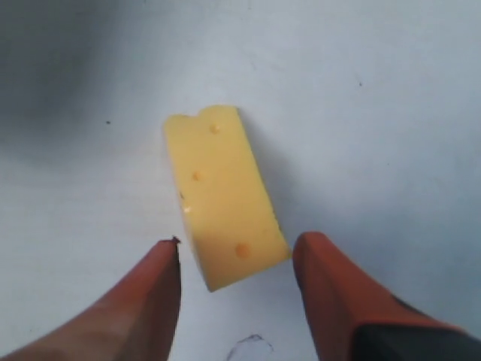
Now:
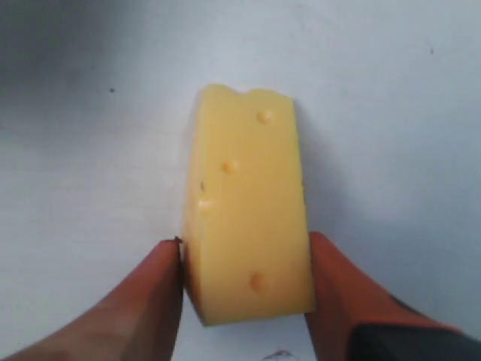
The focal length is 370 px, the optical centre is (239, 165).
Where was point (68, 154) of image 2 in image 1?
[75, 173]
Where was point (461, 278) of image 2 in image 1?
[405, 269]
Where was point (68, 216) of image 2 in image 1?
[74, 223]
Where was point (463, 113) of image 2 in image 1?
[391, 132]
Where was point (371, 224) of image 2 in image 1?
[323, 224]
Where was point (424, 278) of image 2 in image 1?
[372, 270]
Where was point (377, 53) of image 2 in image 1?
[317, 88]
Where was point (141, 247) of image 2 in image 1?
[133, 247]
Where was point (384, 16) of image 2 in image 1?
[320, 59]
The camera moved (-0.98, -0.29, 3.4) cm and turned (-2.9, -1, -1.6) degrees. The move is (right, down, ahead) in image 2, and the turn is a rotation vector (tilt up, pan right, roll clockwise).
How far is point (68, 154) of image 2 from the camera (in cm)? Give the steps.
Match in image 1: (75, 173)
Lens distortion: small
Without the rotation = (75, 173) rotated by (2.9, 1, 1.6) degrees = (83, 150)
Shift in x = 83 − 68 = 15 px
Pixels from centre = 83 − 239 = -156 px
Depth = (focal length × move right − pixels from centre × move ahead) / shift = (370 × (-0.98) − (-156) × 3.4) / 15 = (-362.6 − (-530.4)) / 15 = 167.8 / 15 = 11.2 cm
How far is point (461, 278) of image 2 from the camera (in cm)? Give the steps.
Match in image 1: (405, 269)
Lens distortion: small
Without the rotation = (405, 269) rotated by (2.9, 1, 1.6) degrees = (408, 254)
Shift in x = 408 − 461 = -53 px
Pixels from centre = 408 − 239 = 169 px
Depth = (focal length × move right − pixels from centre × move ahead) / shift = (370 × (-0.98) − 169 × 3.4) / (-53) = (-362.6 − 574.6) / (-53) = -937.2 / (-53) = 17.7 cm
